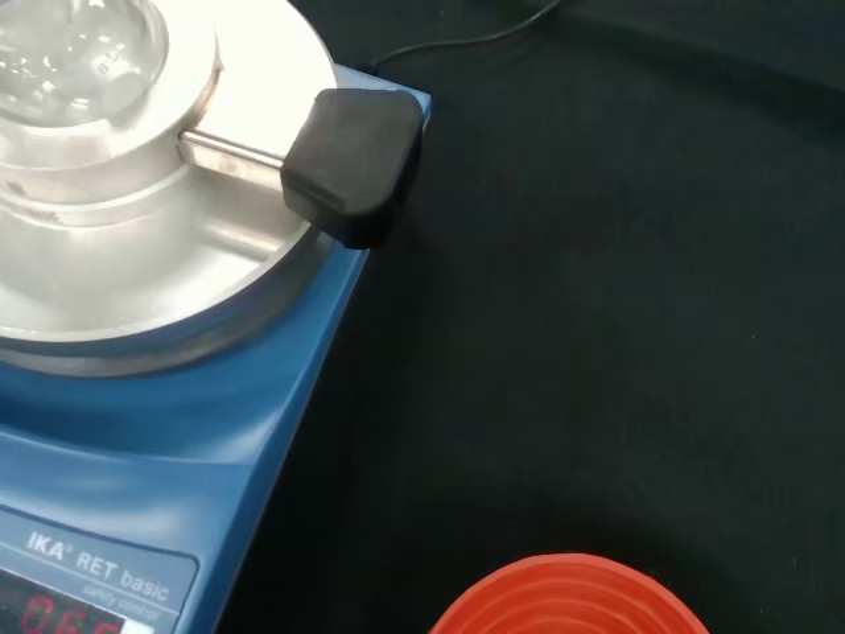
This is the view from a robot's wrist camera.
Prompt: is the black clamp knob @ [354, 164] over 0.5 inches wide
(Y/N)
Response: Y

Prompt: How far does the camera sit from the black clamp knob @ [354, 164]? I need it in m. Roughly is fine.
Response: Somewhere near 0.20 metres.

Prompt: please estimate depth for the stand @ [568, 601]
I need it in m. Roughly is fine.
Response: I'd say 0.24 metres.

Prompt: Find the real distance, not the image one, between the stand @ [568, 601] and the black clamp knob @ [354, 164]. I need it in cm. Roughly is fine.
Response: ~14 centimetres

